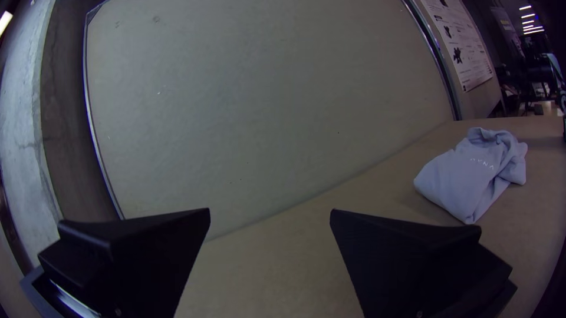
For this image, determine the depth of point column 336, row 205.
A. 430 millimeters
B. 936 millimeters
A. 430 millimeters
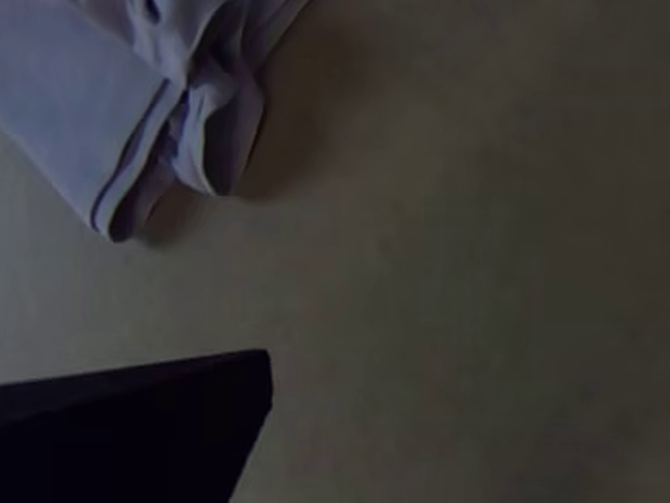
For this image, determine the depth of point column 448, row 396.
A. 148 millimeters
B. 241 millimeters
B. 241 millimeters
